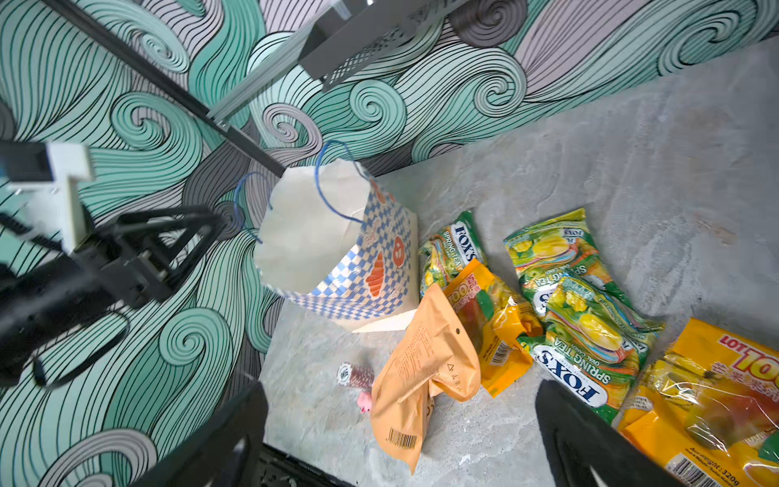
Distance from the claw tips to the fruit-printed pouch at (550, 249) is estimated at forty-three centimetres.
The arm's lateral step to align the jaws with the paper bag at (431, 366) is five centimetres to the right.
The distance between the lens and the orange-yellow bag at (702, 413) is twenty-eight centimetres.
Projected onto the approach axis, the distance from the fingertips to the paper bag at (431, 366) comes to twenty-two centimetres.
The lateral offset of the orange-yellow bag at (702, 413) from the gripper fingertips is thirty-one centimetres to the right.
